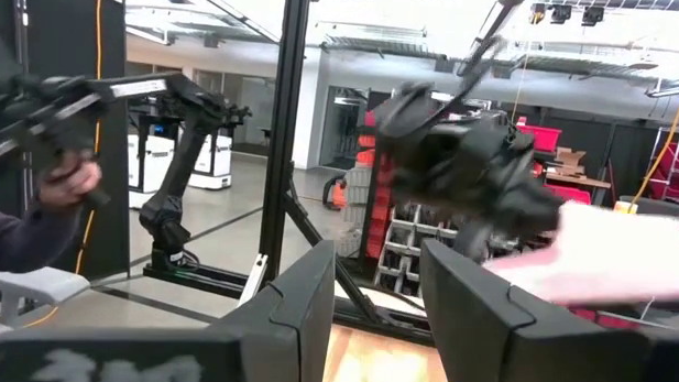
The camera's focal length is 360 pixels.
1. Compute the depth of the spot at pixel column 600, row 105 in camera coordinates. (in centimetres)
Approx. 471.6 cm
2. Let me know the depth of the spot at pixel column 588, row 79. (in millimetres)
Approx. 4768 mm
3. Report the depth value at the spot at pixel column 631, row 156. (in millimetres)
Approx. 4397 mm
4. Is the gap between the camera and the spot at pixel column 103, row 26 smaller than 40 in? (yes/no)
No
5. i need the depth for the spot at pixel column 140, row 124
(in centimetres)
Approx. 368.2 cm
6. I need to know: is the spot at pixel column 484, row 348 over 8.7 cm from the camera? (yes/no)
No
